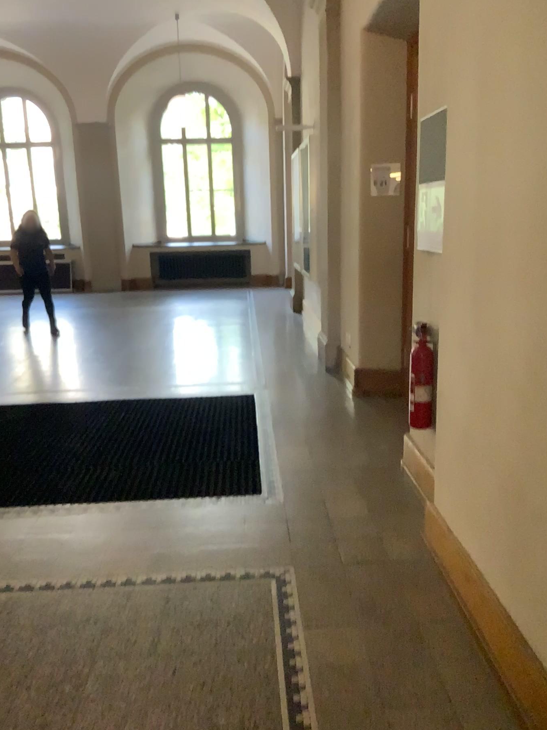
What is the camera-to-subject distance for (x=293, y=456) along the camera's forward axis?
3776 mm

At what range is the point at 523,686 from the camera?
1766mm

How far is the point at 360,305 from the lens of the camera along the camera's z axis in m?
4.84

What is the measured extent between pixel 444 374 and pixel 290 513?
102 cm

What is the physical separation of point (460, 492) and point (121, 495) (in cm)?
175

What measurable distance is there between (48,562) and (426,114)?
2.59m

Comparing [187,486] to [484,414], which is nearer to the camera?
[484,414]

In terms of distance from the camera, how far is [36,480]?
355cm

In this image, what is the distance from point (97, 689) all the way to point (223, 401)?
2.92 metres

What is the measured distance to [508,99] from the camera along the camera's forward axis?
1798 mm

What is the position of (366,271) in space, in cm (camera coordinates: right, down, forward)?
(70, -70, 485)

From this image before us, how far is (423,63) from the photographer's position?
3136 mm

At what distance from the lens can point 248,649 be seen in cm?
214

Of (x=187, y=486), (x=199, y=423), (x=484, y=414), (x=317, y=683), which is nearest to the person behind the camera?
(x=317, y=683)

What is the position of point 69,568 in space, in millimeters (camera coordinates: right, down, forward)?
(-833, 832, 2651)

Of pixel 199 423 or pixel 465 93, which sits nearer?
pixel 465 93

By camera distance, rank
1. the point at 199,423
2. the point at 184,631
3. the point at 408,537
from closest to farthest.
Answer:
the point at 184,631
the point at 408,537
the point at 199,423

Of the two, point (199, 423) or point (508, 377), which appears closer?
point (508, 377)

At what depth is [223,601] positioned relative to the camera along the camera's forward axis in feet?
7.92

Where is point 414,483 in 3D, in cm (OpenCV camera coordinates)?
(72, 61, 331)

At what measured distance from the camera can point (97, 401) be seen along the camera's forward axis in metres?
4.88

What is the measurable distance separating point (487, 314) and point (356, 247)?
9.27ft

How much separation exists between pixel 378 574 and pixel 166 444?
1.85 meters
